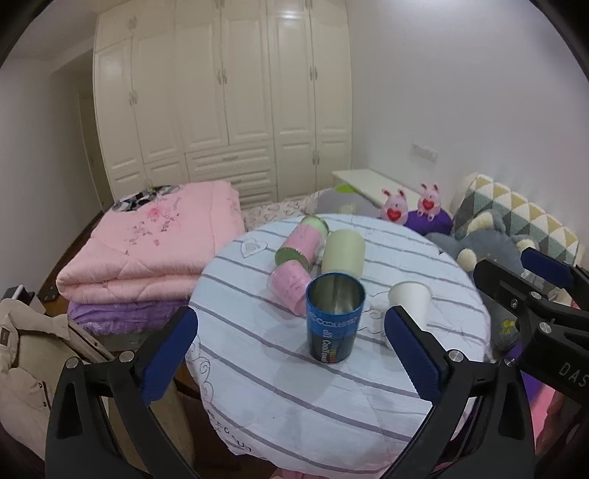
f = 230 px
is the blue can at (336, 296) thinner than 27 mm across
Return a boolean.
false
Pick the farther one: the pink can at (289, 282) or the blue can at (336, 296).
pink can
